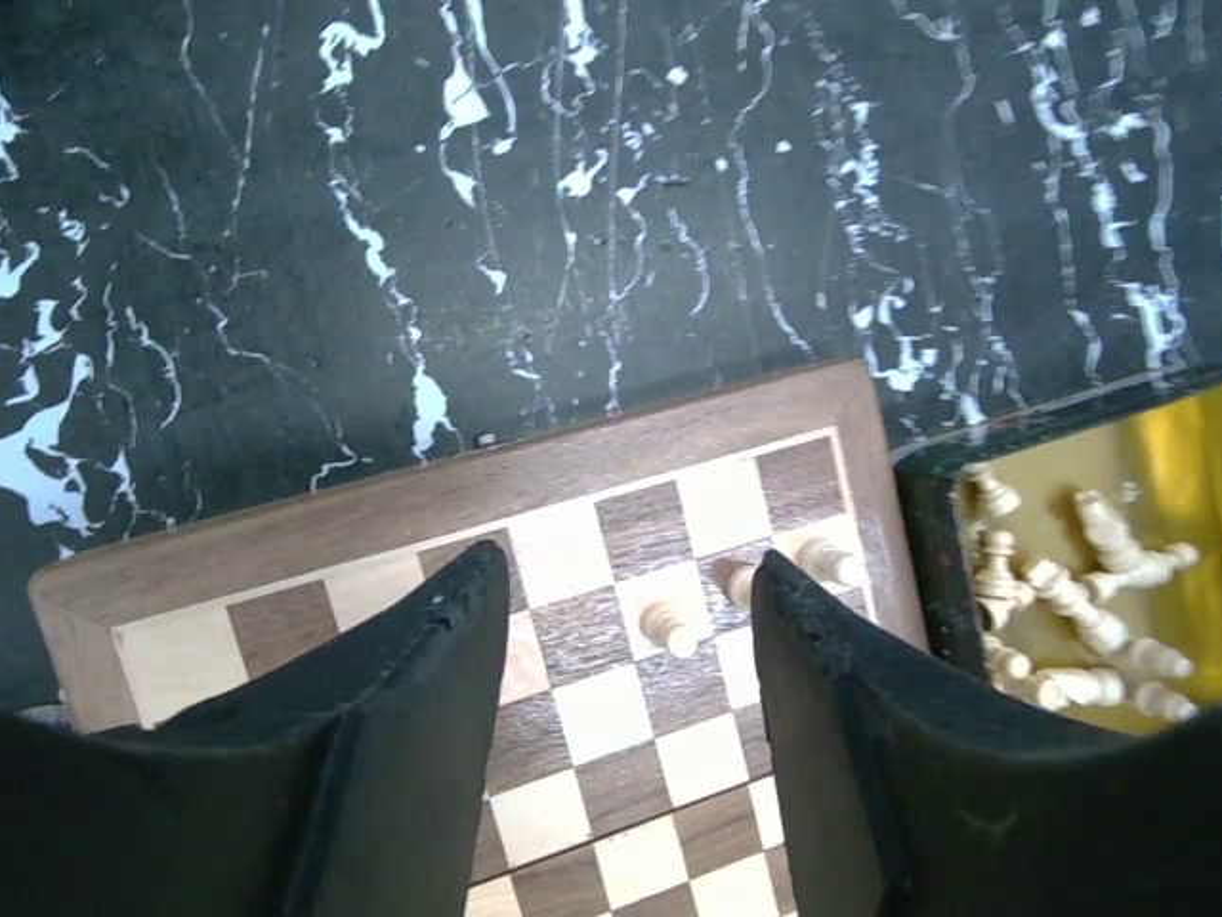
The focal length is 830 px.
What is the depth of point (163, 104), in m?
0.266
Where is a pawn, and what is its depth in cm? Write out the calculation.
Pixel: (663, 625)
Opposite edges: (647, 607), (695, 654)
Span in the image = √((695 - 647)² + (654 - 607)²) = 67 px
Real span ≈ 2.4 cm
Distance from the camera = focal length · real span / span in the image = 830 · 2.4 / 67 = 29.7 cm
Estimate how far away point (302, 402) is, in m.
0.284
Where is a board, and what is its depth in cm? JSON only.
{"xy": [713, 478], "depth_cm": 29.6}
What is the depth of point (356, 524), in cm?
26.7
